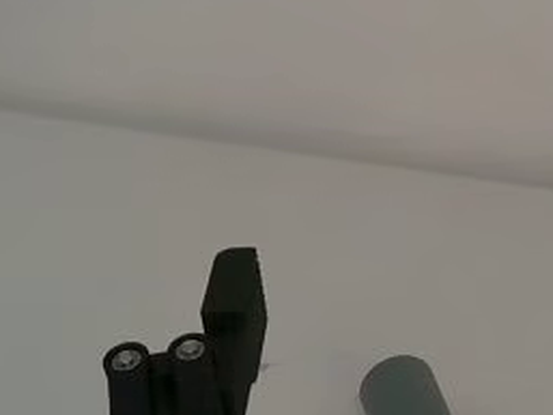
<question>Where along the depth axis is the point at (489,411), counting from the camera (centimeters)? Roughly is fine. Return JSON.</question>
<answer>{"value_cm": 30}</answer>
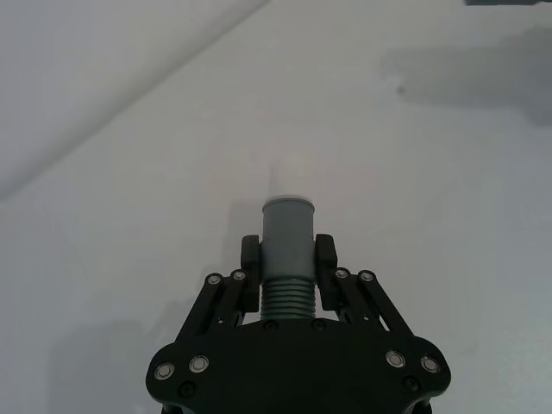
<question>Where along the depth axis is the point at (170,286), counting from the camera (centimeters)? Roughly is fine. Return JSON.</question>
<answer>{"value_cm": 23}</answer>
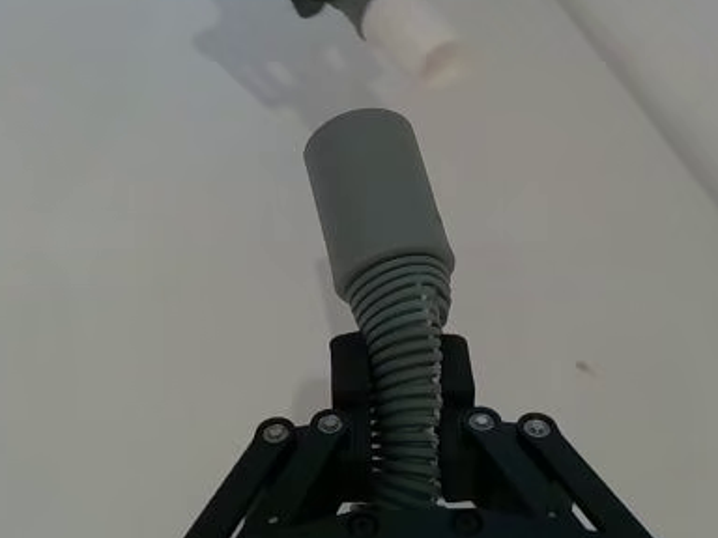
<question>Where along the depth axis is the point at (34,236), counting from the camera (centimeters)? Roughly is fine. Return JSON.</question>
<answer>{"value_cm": 28}</answer>
